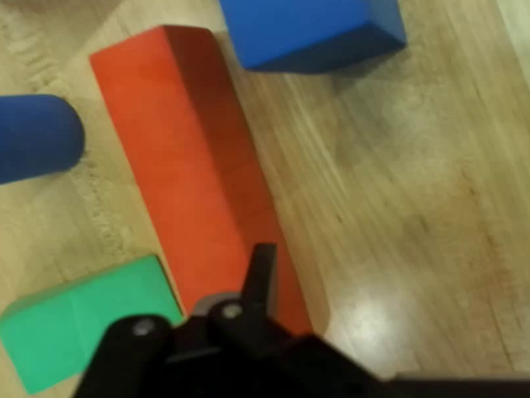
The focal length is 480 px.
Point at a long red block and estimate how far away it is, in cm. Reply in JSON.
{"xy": [182, 169], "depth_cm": 18.8}
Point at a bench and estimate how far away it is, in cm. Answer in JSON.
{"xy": [479, 169], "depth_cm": 19.3}
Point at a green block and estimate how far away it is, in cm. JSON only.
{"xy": [87, 328], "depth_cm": 22.1}
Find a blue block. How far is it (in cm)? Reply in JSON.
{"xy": [301, 17], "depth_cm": 12.5}
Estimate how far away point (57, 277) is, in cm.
26.7
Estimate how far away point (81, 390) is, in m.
0.087
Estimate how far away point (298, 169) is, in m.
0.215
